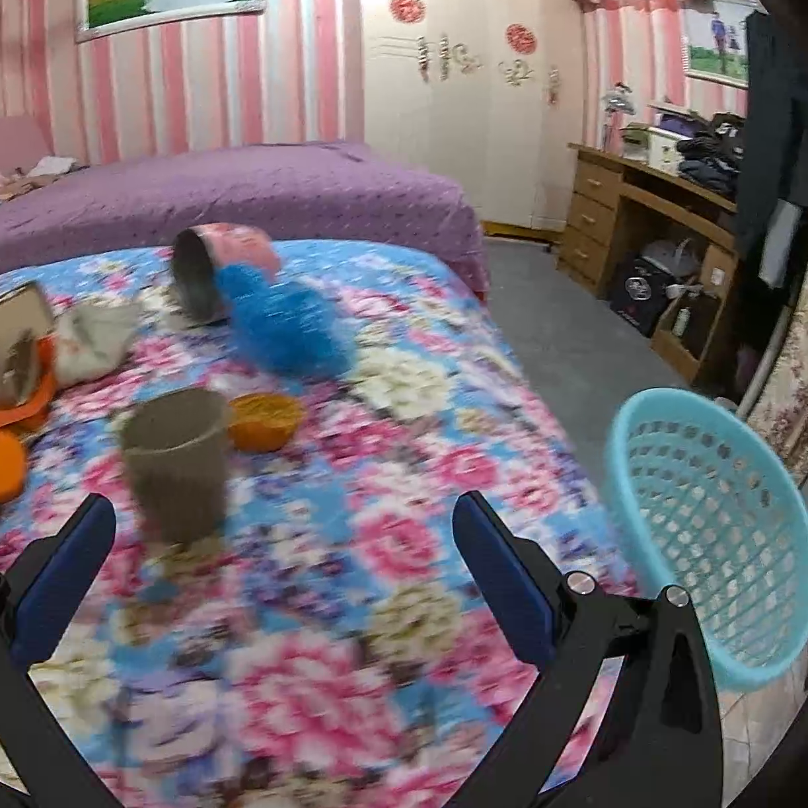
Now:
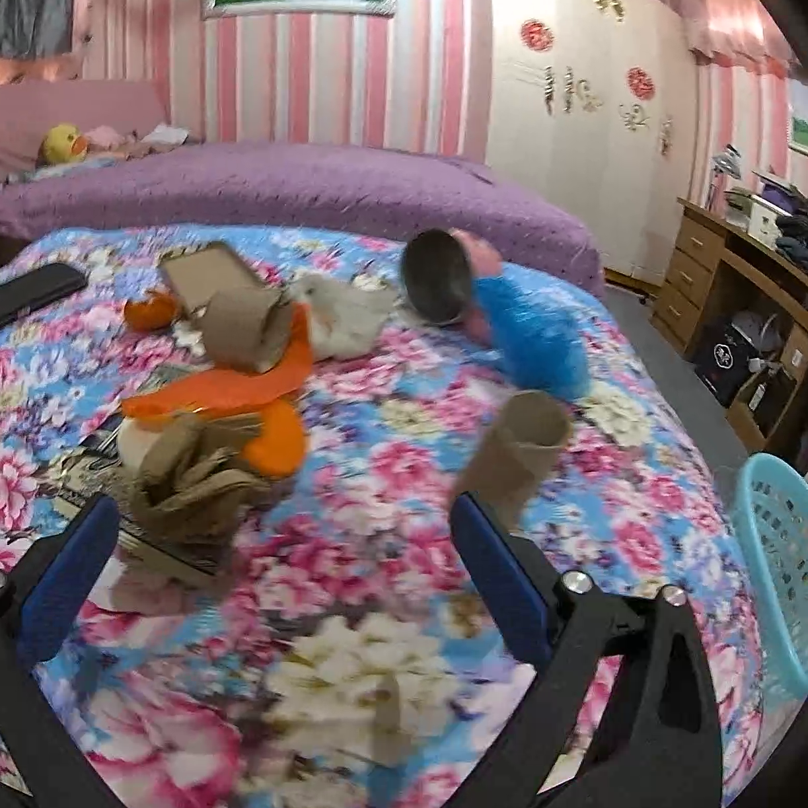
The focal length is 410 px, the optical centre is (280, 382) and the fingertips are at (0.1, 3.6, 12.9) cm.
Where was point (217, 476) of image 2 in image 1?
out of view
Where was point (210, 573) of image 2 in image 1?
out of view
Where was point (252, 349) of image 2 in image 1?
[7, 386]
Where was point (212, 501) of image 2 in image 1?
out of view
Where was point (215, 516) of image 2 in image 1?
out of view
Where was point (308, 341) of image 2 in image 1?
[53, 369]
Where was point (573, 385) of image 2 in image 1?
[336, 360]
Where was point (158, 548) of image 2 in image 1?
out of view
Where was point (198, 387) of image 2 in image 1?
out of view
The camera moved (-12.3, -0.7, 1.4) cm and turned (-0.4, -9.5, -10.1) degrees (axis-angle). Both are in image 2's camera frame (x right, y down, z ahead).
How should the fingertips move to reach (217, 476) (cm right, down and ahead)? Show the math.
Match in image 1: out of view, so can't triangulate
Depth ≈ 13.8 cm
Right of the camera = (x - centre x) · depth / focal length = (217 - 280) · 13.8 / 410 = -2.1 cm
Down from the camera = (y - centre y) · depth / focal length = (476 - 382) · 13.8 / 410 = 3.2 cm
Offset = (right, down, depth) - fingertips = (-2.1, 3.2, 13.8) - (0.1, 3.6, 12.9) = (-2.2, -0.4, 0.9) cm
Between the fingers? maybe
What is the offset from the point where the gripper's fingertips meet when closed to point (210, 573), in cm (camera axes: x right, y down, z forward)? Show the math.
Match in image 1: out of view, so can't triangulate
Depth ≈ 14.6 cm
Right of the camera ≈ -2.7 cm
Down from the camera ≈ 7.5 cm
Offset = (right, down, depth) - fingertips = (-2.7, 7.5, 14.6) - (0.1, 3.6, 12.9) = (-2.8, 3.9, 1.7) cm
Between the fingers? no
